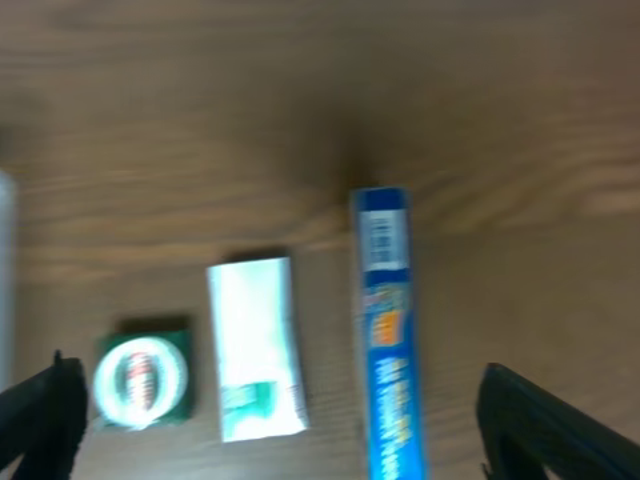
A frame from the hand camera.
Distance (point (98, 39), point (107, 262)) (m): 0.21
measured depth of point (267, 452) (m): 0.31
camera range to point (618, 202) (m): 0.37
depth of point (107, 262) (m): 0.33
depth order point (440, 92) vs point (426, 427) - farther: point (440, 92)
camera depth of point (579, 283) (m): 0.35
